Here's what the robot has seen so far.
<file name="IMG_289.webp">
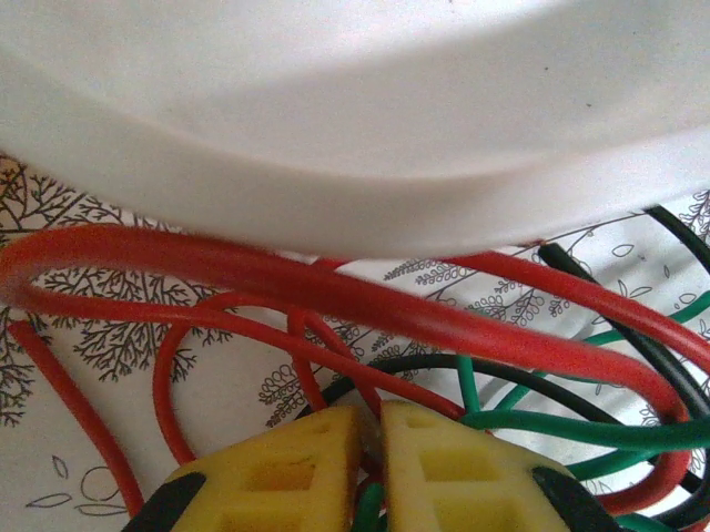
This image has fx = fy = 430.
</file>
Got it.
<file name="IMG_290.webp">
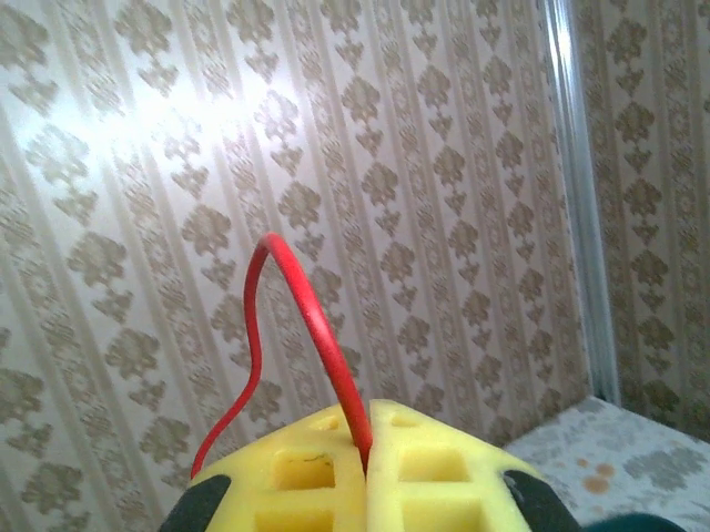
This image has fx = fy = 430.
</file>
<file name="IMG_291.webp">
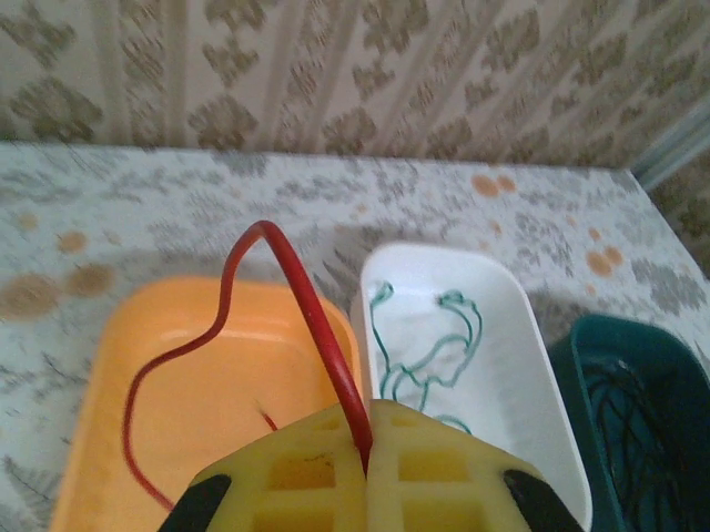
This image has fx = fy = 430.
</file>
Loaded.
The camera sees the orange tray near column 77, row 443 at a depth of 22 cm.
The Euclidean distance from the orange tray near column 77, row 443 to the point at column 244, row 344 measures 14 cm.
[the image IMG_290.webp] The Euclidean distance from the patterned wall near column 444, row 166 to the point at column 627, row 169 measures 34 cm.
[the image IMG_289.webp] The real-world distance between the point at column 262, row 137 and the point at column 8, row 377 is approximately 7 cm.
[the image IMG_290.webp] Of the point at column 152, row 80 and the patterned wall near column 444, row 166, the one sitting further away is the patterned wall near column 444, row 166.
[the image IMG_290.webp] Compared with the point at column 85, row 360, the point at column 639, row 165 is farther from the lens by 20 cm.
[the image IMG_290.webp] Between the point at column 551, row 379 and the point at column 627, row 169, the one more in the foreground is the point at column 627, row 169.
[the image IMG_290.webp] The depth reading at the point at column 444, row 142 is 75 cm.
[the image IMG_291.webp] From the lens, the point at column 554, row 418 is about 34 cm away.
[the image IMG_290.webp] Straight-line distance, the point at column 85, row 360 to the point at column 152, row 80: 38 cm.
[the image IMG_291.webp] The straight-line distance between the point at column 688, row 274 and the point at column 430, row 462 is 73 cm.
